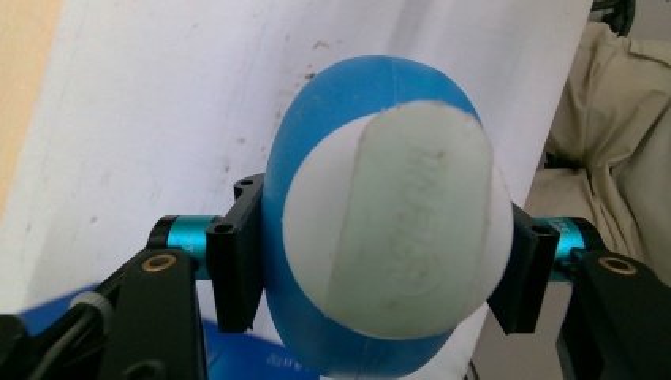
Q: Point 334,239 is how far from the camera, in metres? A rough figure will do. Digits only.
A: 0.07
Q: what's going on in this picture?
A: a black two-jaw gripper with teal parts is holding a rounded blue object with a pale top over a whitish, slightly dirty surface, with someone's khaki clothing visible at the right.
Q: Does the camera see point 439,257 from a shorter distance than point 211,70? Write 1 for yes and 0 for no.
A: 1
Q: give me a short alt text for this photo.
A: close-up of a robot gripper holding a blue object with a whitish rounded top above a pale surface.
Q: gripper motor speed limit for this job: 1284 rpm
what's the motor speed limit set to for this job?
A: it's set to 1284 rpm.
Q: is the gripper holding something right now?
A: yes, it has an object held between its two jaws.
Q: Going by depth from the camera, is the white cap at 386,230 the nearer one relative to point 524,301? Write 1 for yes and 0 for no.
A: 1
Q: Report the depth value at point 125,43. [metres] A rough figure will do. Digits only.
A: 0.34
